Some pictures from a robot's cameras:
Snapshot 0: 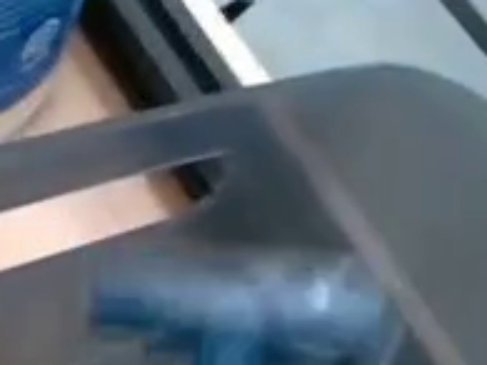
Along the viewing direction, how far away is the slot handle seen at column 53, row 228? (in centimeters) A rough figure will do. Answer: Close to 19 cm.
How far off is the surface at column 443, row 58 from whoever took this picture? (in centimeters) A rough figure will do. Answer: It's about 167 cm away.
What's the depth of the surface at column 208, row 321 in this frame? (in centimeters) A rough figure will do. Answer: Roughly 10 cm.
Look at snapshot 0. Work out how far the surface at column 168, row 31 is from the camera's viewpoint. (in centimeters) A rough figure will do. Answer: 21 cm.
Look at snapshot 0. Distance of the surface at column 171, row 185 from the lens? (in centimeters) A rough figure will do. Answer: Around 21 cm.
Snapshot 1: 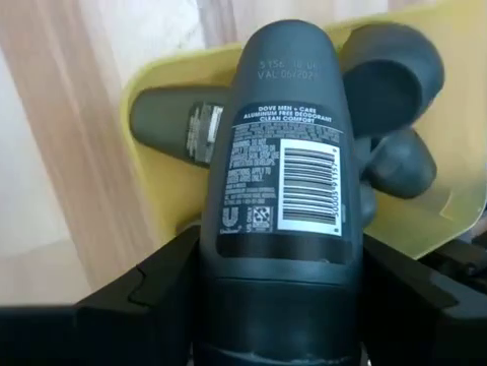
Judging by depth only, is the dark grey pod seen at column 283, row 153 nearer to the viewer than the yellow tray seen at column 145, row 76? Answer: yes
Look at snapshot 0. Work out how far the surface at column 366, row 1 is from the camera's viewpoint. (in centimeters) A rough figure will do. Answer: About 168 cm from the camera.
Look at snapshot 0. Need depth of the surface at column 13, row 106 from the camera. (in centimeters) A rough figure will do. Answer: Close to 18 cm.
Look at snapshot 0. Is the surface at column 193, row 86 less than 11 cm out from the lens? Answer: no
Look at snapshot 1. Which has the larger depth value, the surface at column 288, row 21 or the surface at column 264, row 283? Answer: The surface at column 288, row 21 lies farther out.
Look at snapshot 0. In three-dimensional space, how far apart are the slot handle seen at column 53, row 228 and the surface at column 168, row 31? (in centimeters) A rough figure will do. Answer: My estimate is 6 cm.
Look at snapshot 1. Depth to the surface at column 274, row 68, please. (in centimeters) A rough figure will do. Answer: The depth is 9 cm.
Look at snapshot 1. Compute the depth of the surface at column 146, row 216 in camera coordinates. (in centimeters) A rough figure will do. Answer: Roughly 18 cm.
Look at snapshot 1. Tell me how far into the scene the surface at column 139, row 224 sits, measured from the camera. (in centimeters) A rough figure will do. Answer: That's 18 cm.
